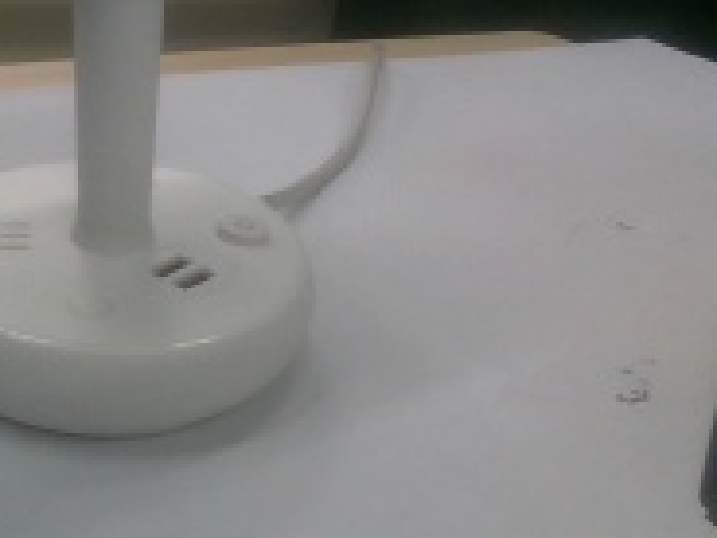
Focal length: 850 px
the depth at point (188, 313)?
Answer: 212 mm
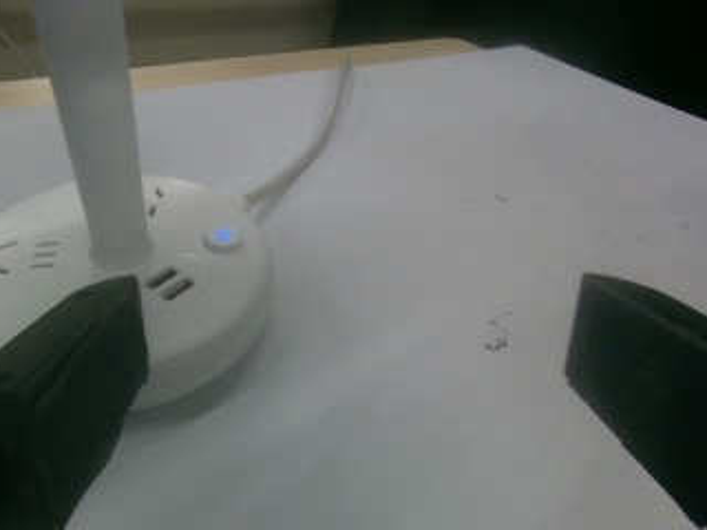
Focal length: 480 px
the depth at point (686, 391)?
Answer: 72 mm
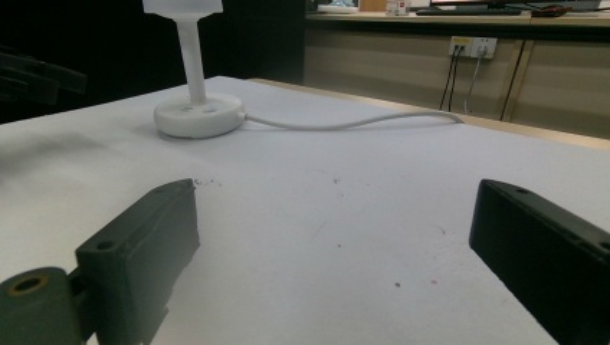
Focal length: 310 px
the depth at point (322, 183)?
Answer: 287 mm
